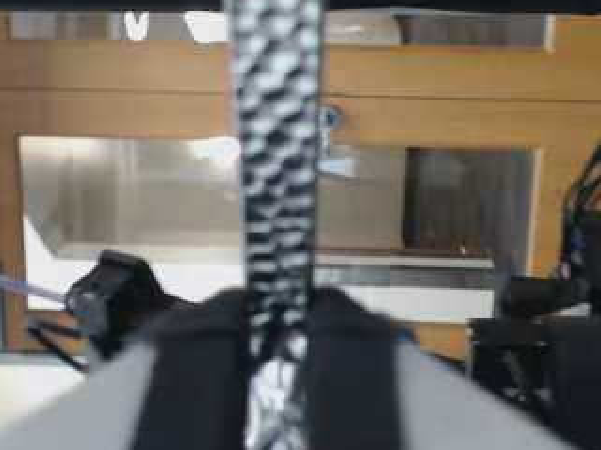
(1) Estimate depth: the surface at (507, 307).
Solution: Its depth is about 0.79m.
(2) Estimate depth: the surface at (387, 68).
Solution: Its depth is about 3.79m.
(3) Estimate depth: the surface at (596, 360).
Solution: Its depth is about 0.70m.
